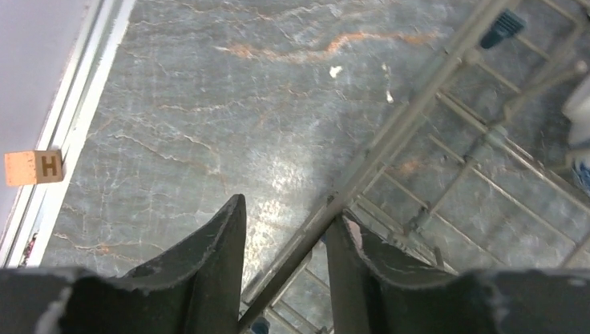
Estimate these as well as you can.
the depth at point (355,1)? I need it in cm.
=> About 27.1 centimeters
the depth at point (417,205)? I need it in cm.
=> About 27.0 centimeters
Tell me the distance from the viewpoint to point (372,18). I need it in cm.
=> About 27.0 centimeters
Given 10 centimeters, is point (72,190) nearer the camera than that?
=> No
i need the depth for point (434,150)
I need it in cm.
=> About 26.8 centimeters
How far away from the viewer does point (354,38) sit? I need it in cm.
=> About 27.2 centimeters
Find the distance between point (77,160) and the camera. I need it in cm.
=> About 30.4 centimeters
